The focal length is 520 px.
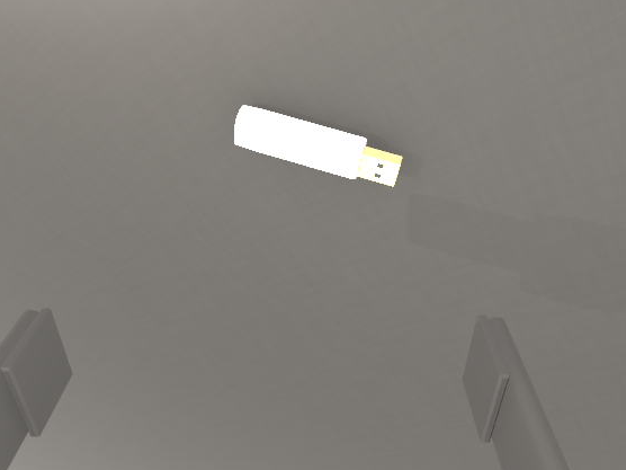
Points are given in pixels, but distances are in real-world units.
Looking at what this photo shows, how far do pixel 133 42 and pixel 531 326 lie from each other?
16.8 centimetres

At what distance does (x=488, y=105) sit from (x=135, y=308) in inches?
7.15

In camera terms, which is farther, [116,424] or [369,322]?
[116,424]

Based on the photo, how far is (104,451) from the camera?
0.354 metres

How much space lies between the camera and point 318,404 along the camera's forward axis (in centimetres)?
25.6

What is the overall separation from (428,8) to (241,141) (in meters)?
0.066

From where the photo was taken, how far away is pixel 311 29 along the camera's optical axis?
14.8cm

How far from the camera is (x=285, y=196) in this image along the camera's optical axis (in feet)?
0.610

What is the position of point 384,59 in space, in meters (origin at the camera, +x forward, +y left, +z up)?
(0.148, -0.020, 0.050)

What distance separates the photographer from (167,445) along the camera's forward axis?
325 mm

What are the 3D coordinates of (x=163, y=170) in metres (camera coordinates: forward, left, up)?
(0.193, 0.055, 0.024)

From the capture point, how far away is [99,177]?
20.4 cm

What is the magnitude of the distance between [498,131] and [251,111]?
74 millimetres

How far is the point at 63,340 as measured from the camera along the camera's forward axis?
0.283 m

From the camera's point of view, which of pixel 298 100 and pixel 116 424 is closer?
pixel 298 100

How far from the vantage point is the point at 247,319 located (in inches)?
9.13

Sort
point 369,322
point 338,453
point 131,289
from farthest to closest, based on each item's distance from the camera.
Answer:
point 338,453, point 131,289, point 369,322
